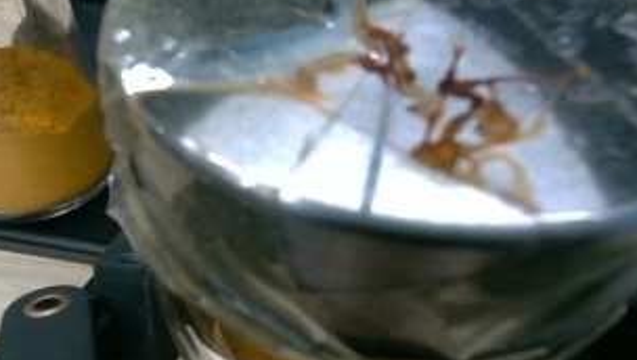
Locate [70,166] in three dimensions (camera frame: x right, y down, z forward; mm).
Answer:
(-91, -5, 162)

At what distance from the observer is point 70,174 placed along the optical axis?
16.4 cm

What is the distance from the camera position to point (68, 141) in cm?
15.7

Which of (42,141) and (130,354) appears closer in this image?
(130,354)

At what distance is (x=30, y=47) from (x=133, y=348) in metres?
0.111

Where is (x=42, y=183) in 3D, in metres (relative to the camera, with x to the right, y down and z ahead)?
(-0.099, 0.001, 0.158)

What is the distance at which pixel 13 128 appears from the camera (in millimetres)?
143

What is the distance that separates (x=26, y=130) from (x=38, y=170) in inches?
0.62

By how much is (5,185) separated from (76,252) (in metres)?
0.034

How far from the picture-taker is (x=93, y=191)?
0.176 metres

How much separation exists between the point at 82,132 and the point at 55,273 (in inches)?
2.23

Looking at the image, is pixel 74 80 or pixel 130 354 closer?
pixel 130 354

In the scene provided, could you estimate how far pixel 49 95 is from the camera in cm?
14.7

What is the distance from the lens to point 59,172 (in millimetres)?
160

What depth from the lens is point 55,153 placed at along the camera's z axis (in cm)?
15.5

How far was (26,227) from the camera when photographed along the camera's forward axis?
16.6 centimetres

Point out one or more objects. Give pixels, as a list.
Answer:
- silver lid (420, 143)
- glass jar (1, 111)
